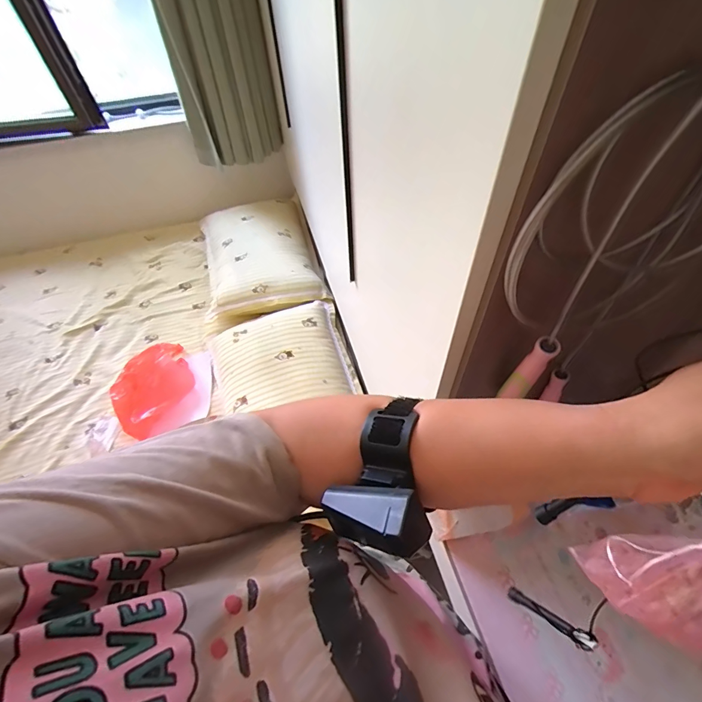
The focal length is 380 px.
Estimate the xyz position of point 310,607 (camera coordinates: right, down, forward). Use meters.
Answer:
(-0.022, 0.140, 0.211)

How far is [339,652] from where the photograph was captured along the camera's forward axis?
0.660ft

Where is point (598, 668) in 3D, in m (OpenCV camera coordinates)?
(0.361, 0.465, 0.563)

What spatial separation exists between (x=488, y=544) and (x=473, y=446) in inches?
21.27

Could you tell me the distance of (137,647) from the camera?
154 millimetres

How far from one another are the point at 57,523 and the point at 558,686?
27.90 inches

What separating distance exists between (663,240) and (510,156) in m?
0.171

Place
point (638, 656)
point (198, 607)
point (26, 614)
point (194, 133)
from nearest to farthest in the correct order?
point (26, 614)
point (198, 607)
point (638, 656)
point (194, 133)

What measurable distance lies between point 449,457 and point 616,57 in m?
0.231

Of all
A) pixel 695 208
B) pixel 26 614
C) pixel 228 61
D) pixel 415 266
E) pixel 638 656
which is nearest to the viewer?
pixel 26 614

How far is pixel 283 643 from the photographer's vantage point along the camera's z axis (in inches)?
7.39

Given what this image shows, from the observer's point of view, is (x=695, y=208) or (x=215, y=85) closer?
(x=695, y=208)

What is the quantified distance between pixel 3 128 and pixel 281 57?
0.947 metres

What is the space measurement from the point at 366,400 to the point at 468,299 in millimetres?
127

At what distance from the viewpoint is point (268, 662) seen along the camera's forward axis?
6.93 inches

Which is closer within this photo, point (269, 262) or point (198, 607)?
point (198, 607)

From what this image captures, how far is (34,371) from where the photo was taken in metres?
1.240

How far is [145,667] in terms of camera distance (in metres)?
0.149

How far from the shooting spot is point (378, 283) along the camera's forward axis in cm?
101.0

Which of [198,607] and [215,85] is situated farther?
[215,85]

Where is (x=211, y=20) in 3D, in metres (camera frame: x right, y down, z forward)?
(-0.392, -0.933, 1.085)

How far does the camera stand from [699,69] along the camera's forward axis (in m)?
0.207

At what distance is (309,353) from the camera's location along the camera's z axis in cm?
112.6
